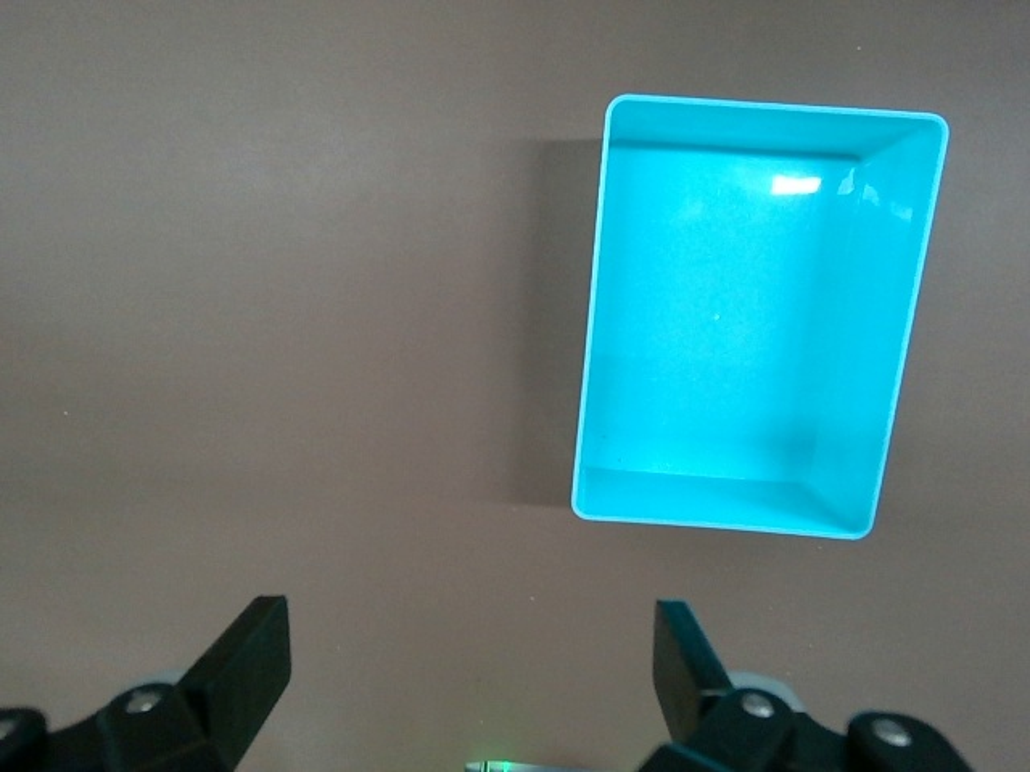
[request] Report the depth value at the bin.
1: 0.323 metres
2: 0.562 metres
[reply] 2: 0.562 metres
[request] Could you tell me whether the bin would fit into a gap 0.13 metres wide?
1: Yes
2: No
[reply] 2: No
